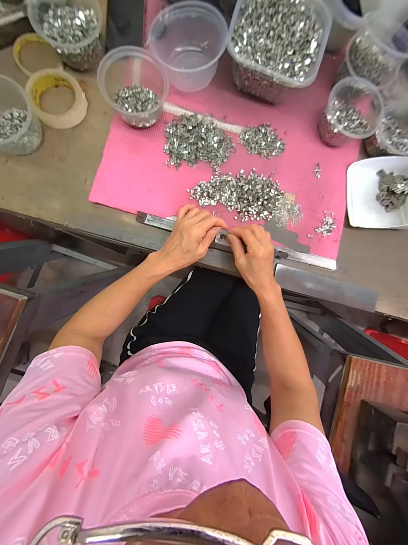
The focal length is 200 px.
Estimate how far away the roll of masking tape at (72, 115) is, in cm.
37.2
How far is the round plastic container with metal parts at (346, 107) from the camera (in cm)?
41.0
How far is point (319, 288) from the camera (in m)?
0.428
